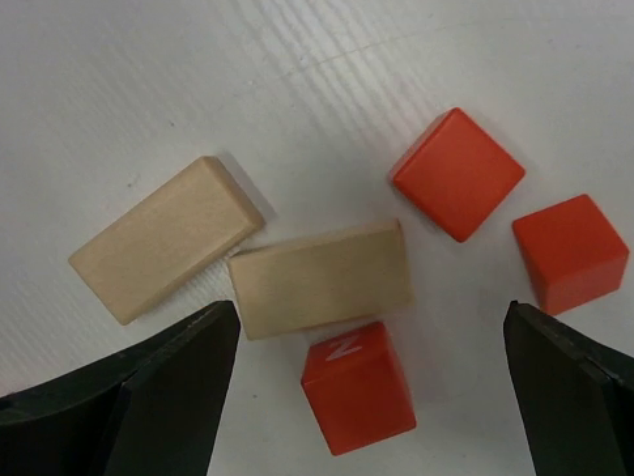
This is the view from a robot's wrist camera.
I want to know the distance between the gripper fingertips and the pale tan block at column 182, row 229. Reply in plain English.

The Euclidean distance from the gripper fingertips to the pale tan block at column 182, row 229 is 6.9 centimetres.

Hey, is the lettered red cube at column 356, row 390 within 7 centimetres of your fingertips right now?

Yes.

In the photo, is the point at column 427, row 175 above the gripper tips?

Yes.

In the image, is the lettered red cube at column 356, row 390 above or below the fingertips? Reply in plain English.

The lettered red cube at column 356, row 390 appears below the fingertips in the image.

